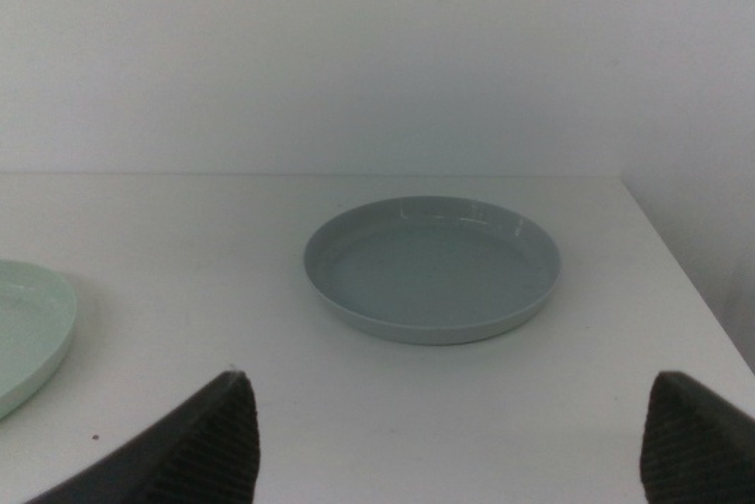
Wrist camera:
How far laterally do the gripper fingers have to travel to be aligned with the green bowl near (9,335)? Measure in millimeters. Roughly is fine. Left: 261 mm.
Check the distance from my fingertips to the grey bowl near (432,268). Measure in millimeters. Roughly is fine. 364 mm.
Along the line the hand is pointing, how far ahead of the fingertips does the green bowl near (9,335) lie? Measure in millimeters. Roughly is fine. 251 mm.
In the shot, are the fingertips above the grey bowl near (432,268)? No.
